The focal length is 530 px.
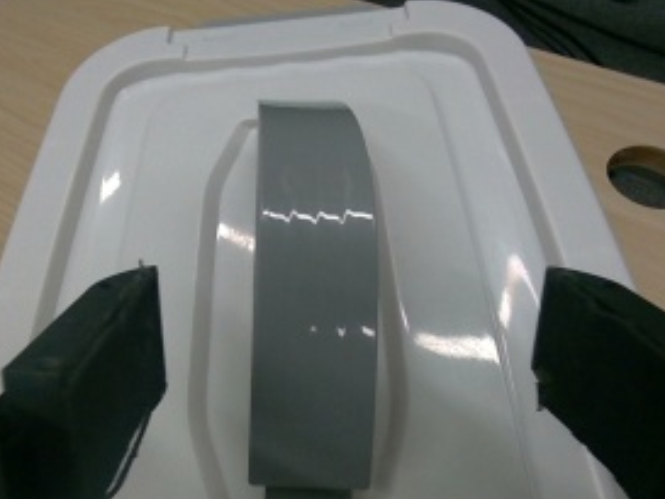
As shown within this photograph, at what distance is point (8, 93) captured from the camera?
38.5cm

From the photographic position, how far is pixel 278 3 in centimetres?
43.2

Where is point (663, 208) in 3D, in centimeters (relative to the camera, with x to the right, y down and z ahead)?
(18.9, -2.3, 31.2)

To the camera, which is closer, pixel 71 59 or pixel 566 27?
pixel 71 59

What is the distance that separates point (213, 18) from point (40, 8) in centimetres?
15.8

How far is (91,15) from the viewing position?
0.434 metres

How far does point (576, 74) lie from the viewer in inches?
14.61

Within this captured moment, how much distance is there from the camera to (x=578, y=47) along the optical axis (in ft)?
4.282

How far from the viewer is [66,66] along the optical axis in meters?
0.399

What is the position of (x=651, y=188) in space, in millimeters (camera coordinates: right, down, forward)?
(188, -36, 322)

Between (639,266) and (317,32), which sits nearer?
(317,32)

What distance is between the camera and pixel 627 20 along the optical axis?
4.430ft

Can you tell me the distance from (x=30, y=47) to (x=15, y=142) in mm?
108

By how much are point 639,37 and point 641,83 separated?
1160mm

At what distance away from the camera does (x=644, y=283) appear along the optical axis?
0.282 meters

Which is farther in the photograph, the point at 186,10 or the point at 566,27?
the point at 566,27
